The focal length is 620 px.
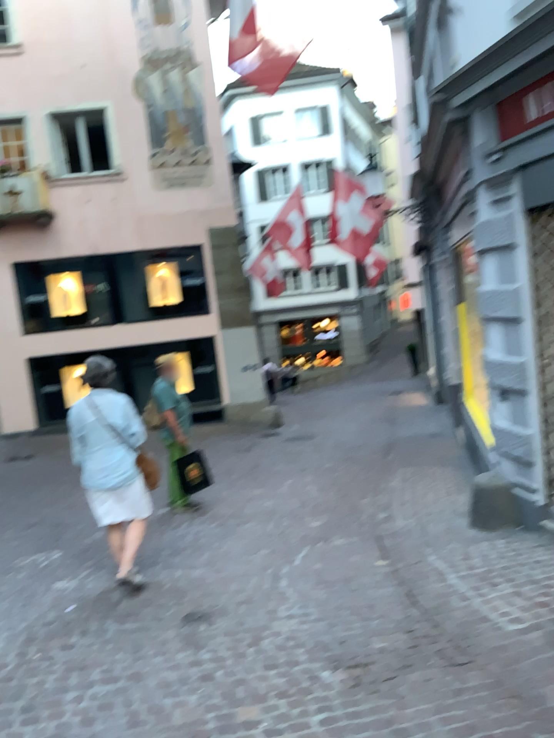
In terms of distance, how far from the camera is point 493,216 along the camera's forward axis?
453cm

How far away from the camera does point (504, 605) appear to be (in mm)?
3406

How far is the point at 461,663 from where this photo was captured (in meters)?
2.82

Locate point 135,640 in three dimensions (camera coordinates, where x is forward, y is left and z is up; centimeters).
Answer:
(344, 78, -156)

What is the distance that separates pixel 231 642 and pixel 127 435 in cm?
167

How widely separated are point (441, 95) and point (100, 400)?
3.31 meters

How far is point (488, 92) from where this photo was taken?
4.09 meters

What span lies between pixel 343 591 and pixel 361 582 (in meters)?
0.15

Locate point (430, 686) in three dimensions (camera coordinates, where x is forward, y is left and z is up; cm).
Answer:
(262, -66, -138)

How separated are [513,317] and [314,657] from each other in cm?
285

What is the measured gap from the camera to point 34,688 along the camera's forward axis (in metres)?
3.06

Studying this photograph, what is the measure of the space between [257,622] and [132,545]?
125 centimetres

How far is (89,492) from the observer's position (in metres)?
4.29

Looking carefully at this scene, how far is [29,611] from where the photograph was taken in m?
4.23

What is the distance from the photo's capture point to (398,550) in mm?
4230

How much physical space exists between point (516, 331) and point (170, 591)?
121 inches

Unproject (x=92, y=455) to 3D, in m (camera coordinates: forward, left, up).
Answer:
(4.20, 1.25, -0.65)

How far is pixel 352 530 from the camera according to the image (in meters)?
4.64
